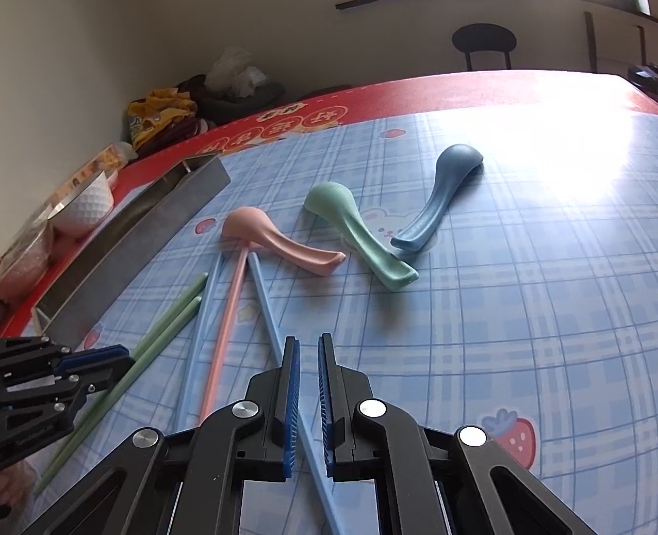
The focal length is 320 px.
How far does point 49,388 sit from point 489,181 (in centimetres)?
33.6

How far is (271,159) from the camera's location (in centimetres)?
37.3

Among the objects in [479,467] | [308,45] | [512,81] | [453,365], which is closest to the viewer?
[479,467]

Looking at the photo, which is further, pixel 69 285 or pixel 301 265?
pixel 69 285

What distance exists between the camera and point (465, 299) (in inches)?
6.19

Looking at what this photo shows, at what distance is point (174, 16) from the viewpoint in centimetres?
95.1

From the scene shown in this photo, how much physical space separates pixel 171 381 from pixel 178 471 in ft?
0.431

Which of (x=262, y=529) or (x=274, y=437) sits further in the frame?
(x=262, y=529)

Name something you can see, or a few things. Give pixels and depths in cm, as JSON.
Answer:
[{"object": "blue chopstick", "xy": [316, 468], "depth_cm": 11.5}]

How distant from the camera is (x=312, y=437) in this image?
129 mm

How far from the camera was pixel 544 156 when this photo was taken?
0.732ft

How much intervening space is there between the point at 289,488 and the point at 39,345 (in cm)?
20.2

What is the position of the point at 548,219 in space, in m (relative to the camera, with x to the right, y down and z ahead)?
(0.147, -0.032, 0.174)

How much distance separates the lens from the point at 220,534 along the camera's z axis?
0.132 feet

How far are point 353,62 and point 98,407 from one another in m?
1.296

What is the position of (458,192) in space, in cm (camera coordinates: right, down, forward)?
(9.7, -5.6, 22.1)

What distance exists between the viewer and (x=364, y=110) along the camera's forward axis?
412 millimetres

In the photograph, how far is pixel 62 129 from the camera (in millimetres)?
662
